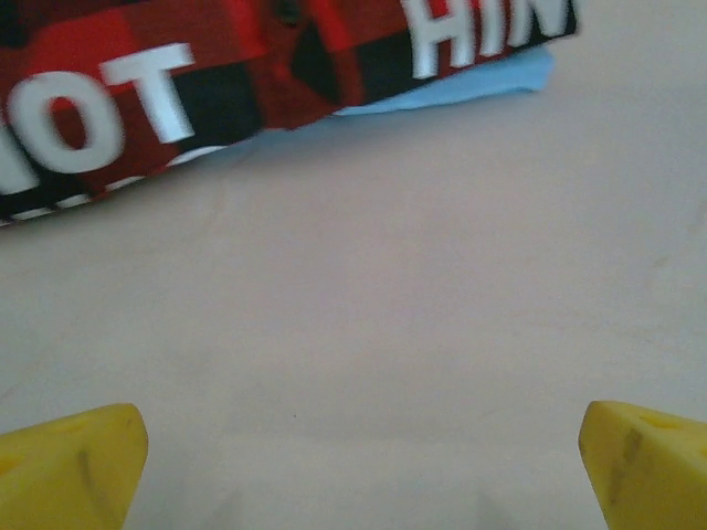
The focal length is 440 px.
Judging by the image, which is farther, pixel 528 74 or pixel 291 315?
pixel 528 74

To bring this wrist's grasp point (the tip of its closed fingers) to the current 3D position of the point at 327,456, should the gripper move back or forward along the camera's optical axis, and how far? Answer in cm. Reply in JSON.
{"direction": "forward", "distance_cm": 3.6}

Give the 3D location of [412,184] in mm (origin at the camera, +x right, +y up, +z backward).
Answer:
(27, 36, -198)

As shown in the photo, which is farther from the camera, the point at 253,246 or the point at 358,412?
the point at 253,246

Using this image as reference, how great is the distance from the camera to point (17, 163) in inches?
6.45

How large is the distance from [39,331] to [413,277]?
0.138m

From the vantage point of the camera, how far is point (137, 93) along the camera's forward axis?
166 millimetres

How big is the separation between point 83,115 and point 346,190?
107 mm

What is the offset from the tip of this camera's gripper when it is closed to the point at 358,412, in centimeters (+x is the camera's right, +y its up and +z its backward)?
(0.0, -1.2, -4.4)

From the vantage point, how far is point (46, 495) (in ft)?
0.219

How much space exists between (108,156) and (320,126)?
10.0cm

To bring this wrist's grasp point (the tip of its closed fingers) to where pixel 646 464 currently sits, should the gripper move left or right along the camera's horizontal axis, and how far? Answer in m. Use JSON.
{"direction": "right", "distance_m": 0.048}

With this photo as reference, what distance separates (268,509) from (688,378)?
0.460 feet

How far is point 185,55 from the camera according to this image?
0.167 m

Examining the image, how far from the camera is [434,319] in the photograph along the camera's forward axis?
0.514 ft

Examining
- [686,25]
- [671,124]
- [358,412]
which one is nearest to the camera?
[358,412]

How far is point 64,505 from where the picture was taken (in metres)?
0.070

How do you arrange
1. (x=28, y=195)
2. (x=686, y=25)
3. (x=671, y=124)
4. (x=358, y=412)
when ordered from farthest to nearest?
(x=686, y=25) → (x=671, y=124) → (x=28, y=195) → (x=358, y=412)

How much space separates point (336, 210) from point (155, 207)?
80 mm

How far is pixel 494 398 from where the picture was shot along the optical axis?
5.49 inches

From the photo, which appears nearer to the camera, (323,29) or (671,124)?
(323,29)

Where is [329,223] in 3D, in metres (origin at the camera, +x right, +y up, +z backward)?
(-0.010, 0.017, -0.184)

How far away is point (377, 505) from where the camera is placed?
12.2 cm

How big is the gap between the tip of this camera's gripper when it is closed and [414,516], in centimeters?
4.7

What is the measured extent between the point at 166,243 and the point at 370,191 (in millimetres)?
90

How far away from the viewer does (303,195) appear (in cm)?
19.4

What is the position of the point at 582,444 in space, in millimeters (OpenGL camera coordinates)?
(50, -39, -93)
